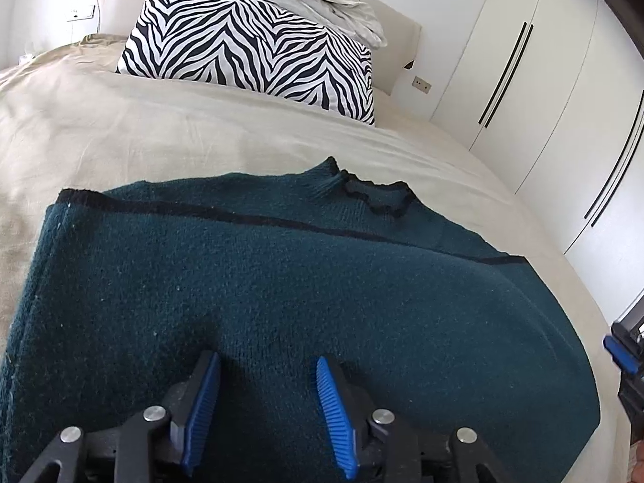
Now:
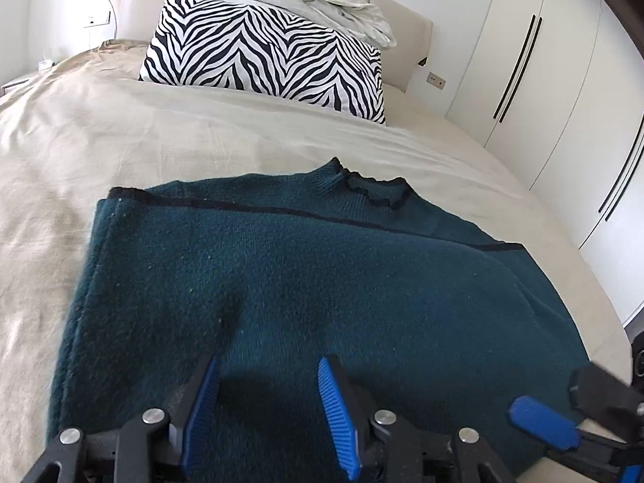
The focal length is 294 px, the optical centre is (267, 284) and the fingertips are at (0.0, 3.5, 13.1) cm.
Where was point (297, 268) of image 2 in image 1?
[291, 305]
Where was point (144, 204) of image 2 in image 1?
[99, 210]
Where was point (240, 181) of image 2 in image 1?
[220, 182]
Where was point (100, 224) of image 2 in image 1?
[44, 238]
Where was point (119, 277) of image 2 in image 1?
[64, 313]
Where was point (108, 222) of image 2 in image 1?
[53, 235]
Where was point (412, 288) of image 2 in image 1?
[427, 316]
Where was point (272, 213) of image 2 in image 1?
[259, 225]
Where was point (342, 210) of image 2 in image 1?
[341, 219]
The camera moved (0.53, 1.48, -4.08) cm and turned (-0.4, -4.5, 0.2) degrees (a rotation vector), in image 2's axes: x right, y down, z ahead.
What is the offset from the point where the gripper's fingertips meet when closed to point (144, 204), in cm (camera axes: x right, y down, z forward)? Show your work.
In image 1: (99, 210)
Lens distortion: too large to triangulate
Estimated depth ≈ 18.1 cm
Right of the camera ≈ -8.3 cm
Down from the camera ≈ -5.4 cm
From the fingertips = (right, down, depth) - fingertips = (-8.3, -5.4, 18.1) - (0.0, 3.5, 13.1) = (-8.3, -8.9, 5.0) cm
Would the fingertips close on that exact spot? no
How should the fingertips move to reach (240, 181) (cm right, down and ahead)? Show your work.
In image 1: (220, 182)
Lens distortion: small
Corrected for the turn = (220, 182) rotated by (0.4, 4.5, -0.2) degrees = (243, 181)
Shift in x = 243 - 240 = 3 px, too small to triangulate
Estimated depth ≈ 22.6 cm
Right of the camera ≈ -2.2 cm
Down from the camera ≈ -8.3 cm
From the fingertips = (right, down, depth) - fingertips = (-2.2, -8.3, 22.6) - (0.0, 3.5, 13.1) = (-2.2, -11.8, 9.5) cm
Would the fingertips close on that exact spot? no
